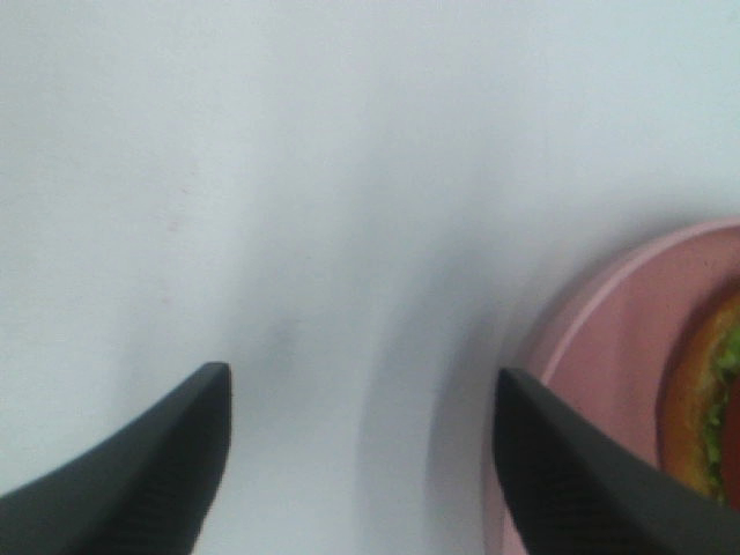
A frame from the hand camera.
> How far into the scene is the round pink plate at (602, 370), counting from the camera? Use a full sentence.
From where the picture was taken, the round pink plate at (602, 370) is about 190 millimetres away.
> How far into the scene is pixel (306, 244), counting from the camera? Use a full sentence.
From where the picture was taken, pixel (306, 244) is about 177 millimetres away.
> How far into the scene is pixel (672, 245), counting from the camera? Use a full sentence.
From where the picture was taken, pixel (672, 245) is about 192 millimetres away.
> How far into the scene is the burger at (711, 405), counting from the camera? Use a full sentence.
From where the picture was taken, the burger at (711, 405) is about 185 millimetres away.
> How far into the scene is pixel (332, 428), counting from the camera? Use a full sentence.
From where the picture was taken, pixel (332, 428) is about 179 millimetres away.
> How far into the scene is pixel (128, 293), counting from the camera? Use a full sentence.
From where the picture was taken, pixel (128, 293) is about 162 millimetres away.
> Depth to pixel (549, 422), please. Tell me briefly.
The distance between the lens and pixel (549, 422) is 93 millimetres.
